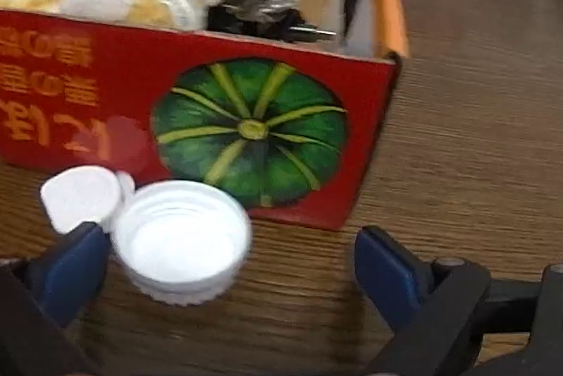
<question>Is the white round plastic lid near (182, 233) small enough across to fit a 3 inches opening?</question>
<answer>yes</answer>
